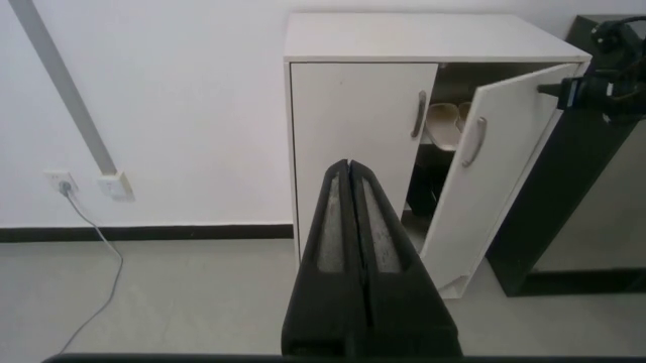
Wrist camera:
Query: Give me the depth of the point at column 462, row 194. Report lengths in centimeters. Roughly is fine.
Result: 69
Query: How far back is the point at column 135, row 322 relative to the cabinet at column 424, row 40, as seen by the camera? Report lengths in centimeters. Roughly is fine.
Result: 42
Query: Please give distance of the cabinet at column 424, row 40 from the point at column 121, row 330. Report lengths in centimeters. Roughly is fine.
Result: 115
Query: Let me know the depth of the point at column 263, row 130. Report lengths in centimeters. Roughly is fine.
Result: 98
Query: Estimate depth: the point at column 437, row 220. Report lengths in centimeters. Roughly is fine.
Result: 71
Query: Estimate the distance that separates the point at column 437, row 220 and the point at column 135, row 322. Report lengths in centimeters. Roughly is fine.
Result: 96
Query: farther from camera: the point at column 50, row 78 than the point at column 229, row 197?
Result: No.
